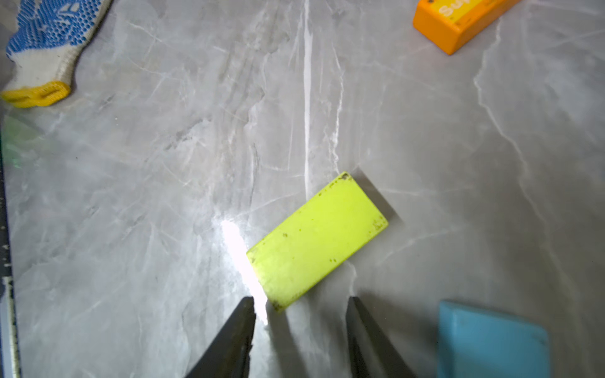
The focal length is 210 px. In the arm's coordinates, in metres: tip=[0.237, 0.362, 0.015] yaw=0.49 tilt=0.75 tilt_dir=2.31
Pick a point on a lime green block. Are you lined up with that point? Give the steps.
Lime green block: at (315, 239)
Going straight down, the gripper lands at: (306, 304)
Error right in the picture ≈ 0.007 m
Error up in the picture ≈ 0.029 m
Picture right, in the arm's axes = (cos(yaw), sin(yaw)) = (cos(0.49), sin(0.49)) = (0.882, 0.471)
Picture up, in the arm's axes = (-sin(yaw), cos(yaw)) = (-0.471, 0.882)
Move = error right * picture right + error up * picture up = 0.007 * (0.882, 0.471) + 0.029 * (-0.471, 0.882) = (-0.007, 0.029) m
New position = tip + move = (0.237, 0.362) + (-0.007, 0.029) = (0.230, 0.391) m
Distance to move = sqrt((-0.007)^2 + 0.029^2) = 0.030 m
Lined up (within 0.02 m)? 0.030 >= 0.02, so no
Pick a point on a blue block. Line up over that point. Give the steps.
Blue block: at (491, 340)
Going straight down, the gripper lands at: (306, 304)
Error right in the picture ≈ 0.070 m
Error up in the picture ≈ -0.005 m
Picture right, in the arm's axes = (cos(yaw), sin(yaw)) = (cos(0.49), sin(0.49)) = (0.882, 0.471)
Picture up, in the arm's axes = (-sin(yaw), cos(yaw)) = (-0.471, 0.882)
Move = error right * picture right + error up * picture up = 0.070 * (0.882, 0.471) + (-0.005) * (-0.471, 0.882) = (0.064, 0.029) m
New position = tip + move = (0.237, 0.362) + (0.064, 0.029) = (0.301, 0.391) m
Distance to move = sqrt(0.064^2 + 0.029^2) = 0.070 m
Lined up before moving (within 0.02 m)? 0.070 >= 0.02, so no
